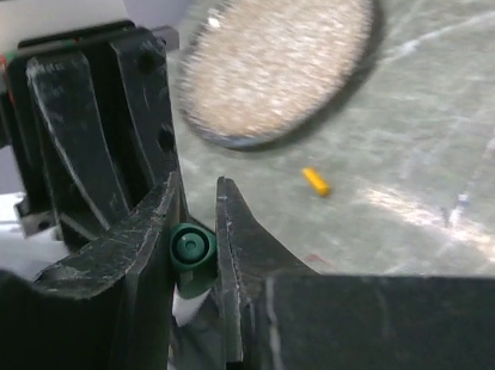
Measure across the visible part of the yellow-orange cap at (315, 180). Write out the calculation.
True size ≈ 3.4 cm
Opposite edges: (304, 168), (327, 194)
Apparent size = √((327 - 304)² + (194 - 168)²) = 35 px
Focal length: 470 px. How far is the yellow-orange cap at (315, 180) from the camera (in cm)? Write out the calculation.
Depth = focal length × true size / apparent size = 470 × 3.4 / 35 = 45.7 cm
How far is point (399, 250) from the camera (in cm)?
38.6
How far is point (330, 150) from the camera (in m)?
0.47
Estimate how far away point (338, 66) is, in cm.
49.9
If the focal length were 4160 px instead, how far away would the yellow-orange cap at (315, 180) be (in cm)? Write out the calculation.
Depth = focal length × true size / apparent size = 4160 × 3.4 / 35 = 404.1 cm
